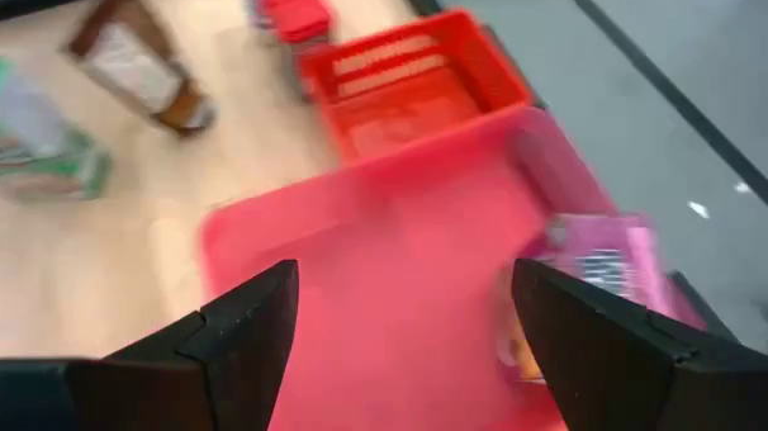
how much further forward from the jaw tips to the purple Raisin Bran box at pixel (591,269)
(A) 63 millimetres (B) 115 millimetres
A
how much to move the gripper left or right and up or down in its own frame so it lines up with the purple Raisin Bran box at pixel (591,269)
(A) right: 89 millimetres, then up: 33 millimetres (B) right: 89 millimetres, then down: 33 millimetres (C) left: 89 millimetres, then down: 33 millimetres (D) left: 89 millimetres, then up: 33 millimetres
B
